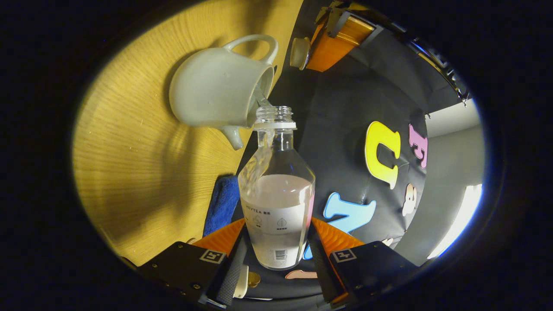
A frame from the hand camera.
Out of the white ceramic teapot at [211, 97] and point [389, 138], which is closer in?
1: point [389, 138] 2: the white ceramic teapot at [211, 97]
2
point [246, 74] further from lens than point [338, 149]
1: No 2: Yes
1
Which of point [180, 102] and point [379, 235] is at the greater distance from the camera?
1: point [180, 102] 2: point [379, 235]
2
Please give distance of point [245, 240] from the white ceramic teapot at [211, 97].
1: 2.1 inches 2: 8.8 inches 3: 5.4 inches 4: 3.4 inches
3
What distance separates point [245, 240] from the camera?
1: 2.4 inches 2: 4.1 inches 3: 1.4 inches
2
